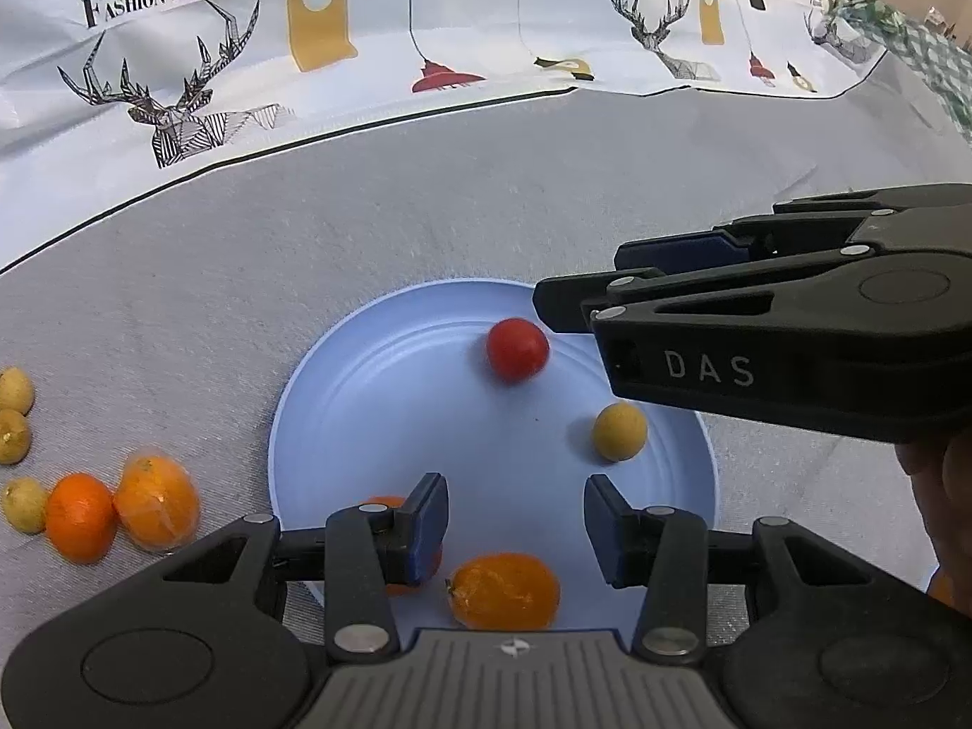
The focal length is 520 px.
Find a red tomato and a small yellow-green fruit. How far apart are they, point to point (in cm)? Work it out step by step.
Red tomato: at (515, 344), depth: about 25.6 cm
Small yellow-green fruit: at (621, 427), depth: about 24.0 cm
Offset in the image plane: about 6.3 cm
Depth offset = 25.6 - 24.0 = 1.6 cm
Distance = sqrt(offset in the image plane^2 + depth offset^2) = sqrt(6.3^2 + 1.6^2) = 6.5 cm
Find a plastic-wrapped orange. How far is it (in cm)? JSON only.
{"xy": [154, 499], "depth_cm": 15.9}
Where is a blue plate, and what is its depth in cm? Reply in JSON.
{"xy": [393, 398], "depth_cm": 24.5}
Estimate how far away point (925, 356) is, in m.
0.062
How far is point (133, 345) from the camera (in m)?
0.227
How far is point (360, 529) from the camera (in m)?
0.091
